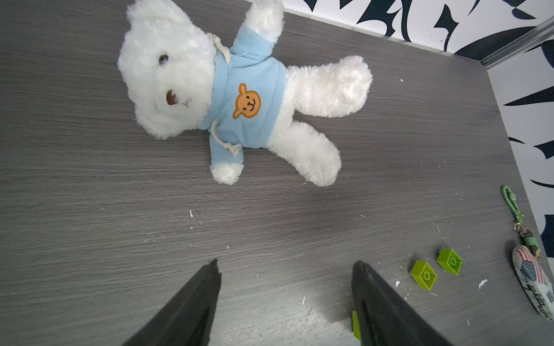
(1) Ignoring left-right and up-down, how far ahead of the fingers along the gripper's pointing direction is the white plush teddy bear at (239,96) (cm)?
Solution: 18.3
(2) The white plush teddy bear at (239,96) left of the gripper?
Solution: Yes.
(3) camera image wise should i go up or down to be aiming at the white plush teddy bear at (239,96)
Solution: up
